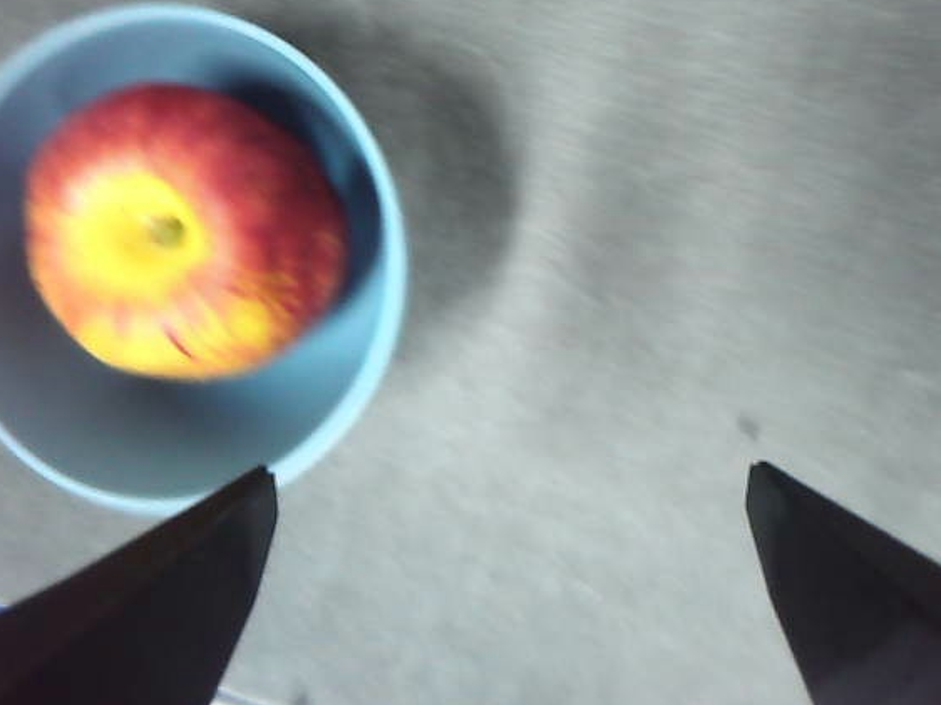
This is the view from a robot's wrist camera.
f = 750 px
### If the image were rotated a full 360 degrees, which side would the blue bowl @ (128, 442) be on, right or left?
Left

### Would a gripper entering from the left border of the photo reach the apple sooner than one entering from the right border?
Yes

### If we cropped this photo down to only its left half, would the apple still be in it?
Yes

